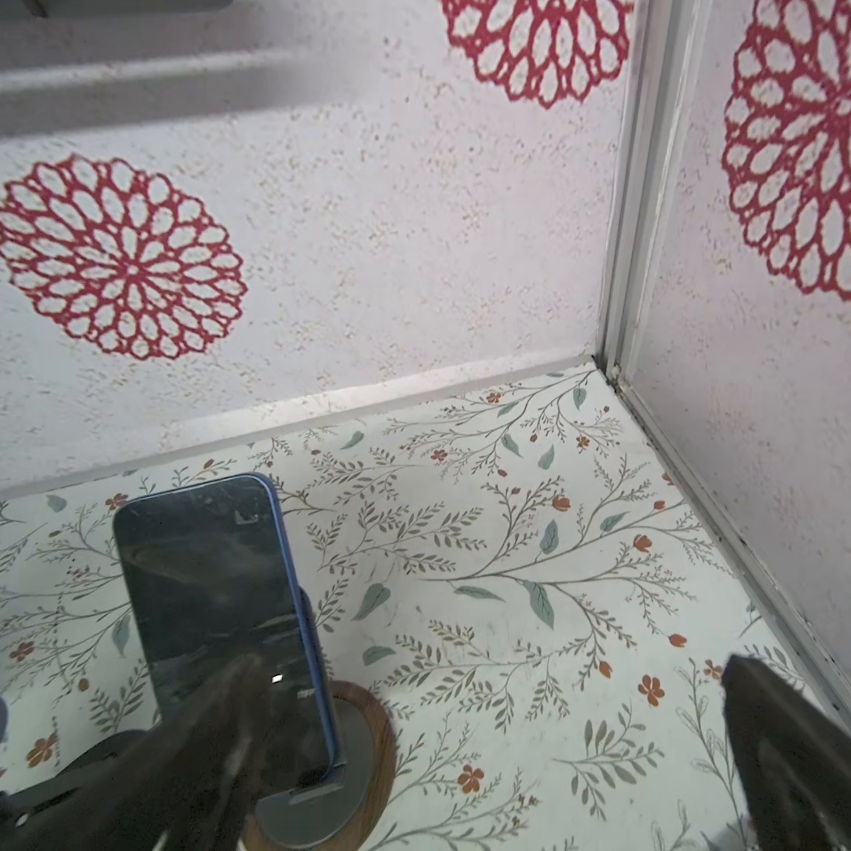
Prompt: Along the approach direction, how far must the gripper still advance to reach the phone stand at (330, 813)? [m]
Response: about 0.086 m

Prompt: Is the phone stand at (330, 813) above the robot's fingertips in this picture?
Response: no

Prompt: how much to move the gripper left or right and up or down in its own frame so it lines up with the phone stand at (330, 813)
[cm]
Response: left 9.7 cm, down 22.5 cm

